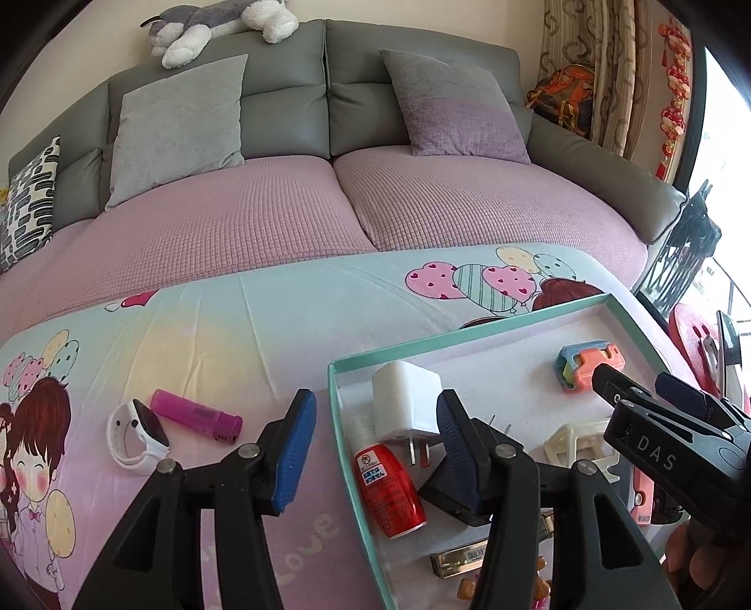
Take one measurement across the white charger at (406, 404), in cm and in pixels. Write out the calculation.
True size ≈ 5.1 cm
Opposite edges: (406, 448), (407, 362)
Size in the image = sqrt((407 - 406)^2 + (448 - 362)^2) = 86 px
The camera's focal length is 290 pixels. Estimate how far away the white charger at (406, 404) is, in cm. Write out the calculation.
Distance from the camera = focal length * true size / size in the image = 290 * 5.1 / 86 = 17.2 cm
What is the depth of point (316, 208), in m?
0.411
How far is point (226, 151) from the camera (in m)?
0.534
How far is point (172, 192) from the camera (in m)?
0.456
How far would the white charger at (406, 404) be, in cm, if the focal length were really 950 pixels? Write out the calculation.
Distance from the camera = focal length * true size / size in the image = 950 * 5.1 / 86 = 56.3 cm
